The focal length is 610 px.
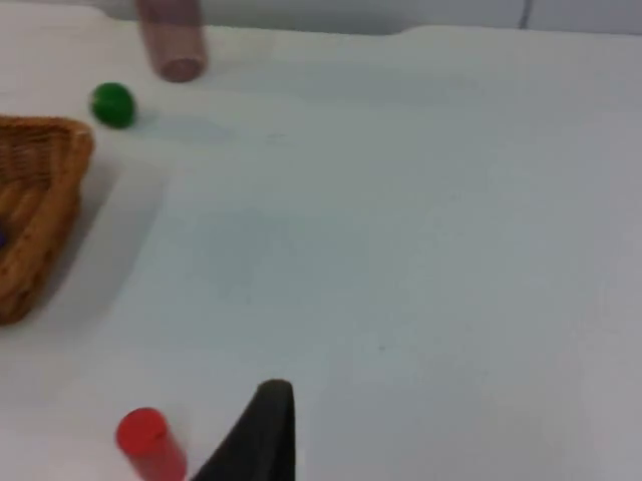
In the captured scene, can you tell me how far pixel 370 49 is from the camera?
0.709 metres

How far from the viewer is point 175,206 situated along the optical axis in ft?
1.806

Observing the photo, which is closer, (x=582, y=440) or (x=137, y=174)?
(x=582, y=440)

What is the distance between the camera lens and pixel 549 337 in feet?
1.456

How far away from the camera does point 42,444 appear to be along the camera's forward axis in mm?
408

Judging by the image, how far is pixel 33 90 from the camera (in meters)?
0.680

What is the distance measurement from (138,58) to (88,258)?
12.12 inches

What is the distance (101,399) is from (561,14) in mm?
631

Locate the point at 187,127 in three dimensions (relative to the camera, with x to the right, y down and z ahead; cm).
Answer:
(-13.6, -13.3, 62.7)

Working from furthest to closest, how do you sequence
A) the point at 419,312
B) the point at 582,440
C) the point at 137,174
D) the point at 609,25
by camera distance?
the point at 609,25, the point at 137,174, the point at 419,312, the point at 582,440

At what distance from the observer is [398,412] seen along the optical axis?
41.0 centimetres

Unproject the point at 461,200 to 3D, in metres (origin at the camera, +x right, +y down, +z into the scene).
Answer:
(0.125, -0.050, 0.540)

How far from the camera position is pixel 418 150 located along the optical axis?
1.928 ft

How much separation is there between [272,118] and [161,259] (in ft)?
0.676

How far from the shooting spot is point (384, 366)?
17.05 inches

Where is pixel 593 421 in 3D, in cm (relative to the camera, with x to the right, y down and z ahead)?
(17.7, 10.6, 40.1)

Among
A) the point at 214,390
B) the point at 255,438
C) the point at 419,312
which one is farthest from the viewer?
the point at 419,312

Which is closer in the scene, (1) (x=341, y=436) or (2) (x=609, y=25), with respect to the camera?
(1) (x=341, y=436)

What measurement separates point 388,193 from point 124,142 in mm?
270

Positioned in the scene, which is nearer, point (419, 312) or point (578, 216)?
point (419, 312)

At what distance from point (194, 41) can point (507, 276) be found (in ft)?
1.340

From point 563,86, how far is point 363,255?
0.315 meters

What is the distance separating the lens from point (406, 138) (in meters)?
0.600
